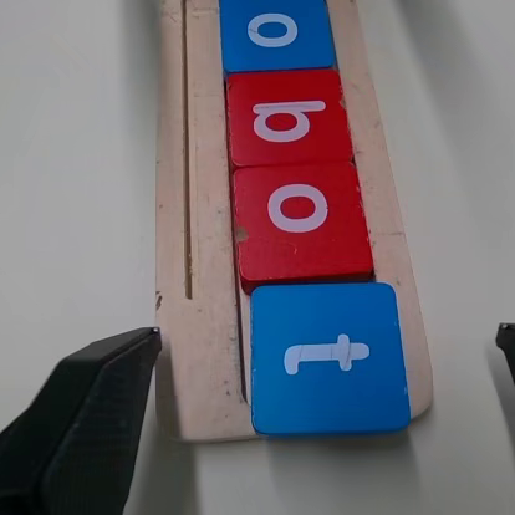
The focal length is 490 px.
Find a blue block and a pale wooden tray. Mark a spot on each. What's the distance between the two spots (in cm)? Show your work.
Blue block: at (329, 361), depth ~ 10.5 cm
Pale wooden tray: at (202, 301), depth ~ 11.8 cm
Offset in the image plane ~ 3.2 cm
Depth offset = 11.8 - 10.5 = 1.3 cm
Straight-line distance = sqrt(offset in the image plane**2 + depth offset**2) = sqrt(3.2**2 + 1.3**2) = 3.5 cm
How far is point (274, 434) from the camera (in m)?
0.10
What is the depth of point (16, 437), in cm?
6.1
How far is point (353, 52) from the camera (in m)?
0.15
